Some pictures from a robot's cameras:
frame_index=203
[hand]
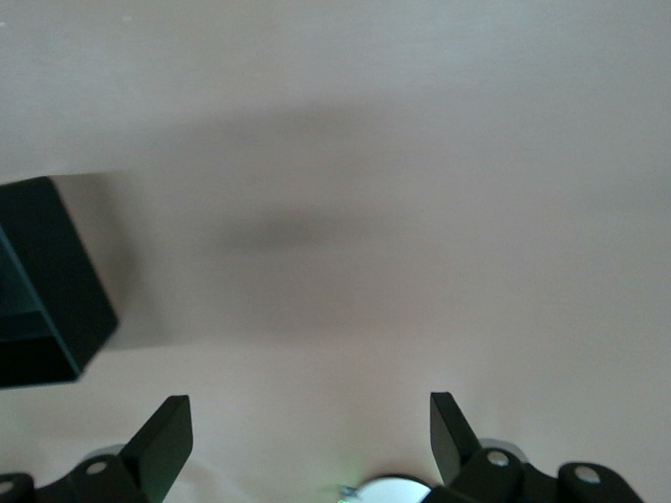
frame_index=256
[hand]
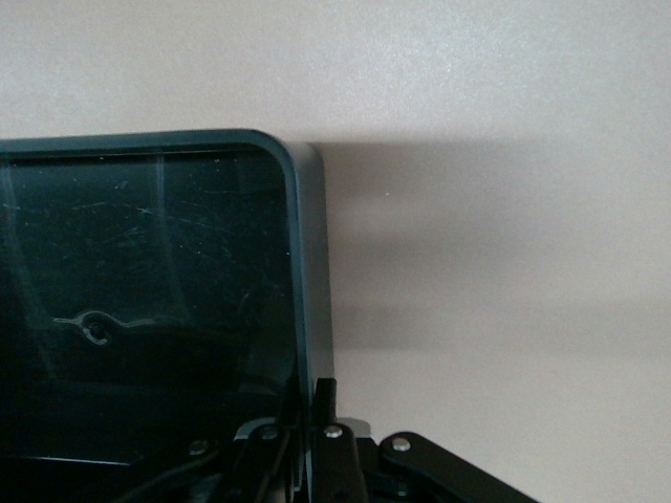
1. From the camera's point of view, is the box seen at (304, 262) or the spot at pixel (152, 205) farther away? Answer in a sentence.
Comparing the spot at pixel (152, 205) with the box seen at (304, 262), the object at greater depth is the spot at pixel (152, 205).
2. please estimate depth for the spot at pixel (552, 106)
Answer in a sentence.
The image puts the spot at pixel (552, 106) at a depth of 7.4 in.
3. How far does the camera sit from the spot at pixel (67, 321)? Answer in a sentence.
Judging by eye, the spot at pixel (67, 321) is 9.9 in from the camera.
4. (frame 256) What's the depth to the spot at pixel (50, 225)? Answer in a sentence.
The spot at pixel (50, 225) appears at a camera distance of 9.1 in.
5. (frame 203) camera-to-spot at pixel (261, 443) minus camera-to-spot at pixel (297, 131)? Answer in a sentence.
The depth gap between the spot at pixel (297, 131) and the farther spot at pixel (261, 443) is 8.6 in.
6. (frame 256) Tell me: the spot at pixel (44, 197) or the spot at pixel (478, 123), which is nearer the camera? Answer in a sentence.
Of the spot at pixel (44, 197) and the spot at pixel (478, 123), nearest the camera position is the spot at pixel (478, 123).
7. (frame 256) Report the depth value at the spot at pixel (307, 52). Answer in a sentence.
The spot at pixel (307, 52) appears at a camera distance of 7.6 in.
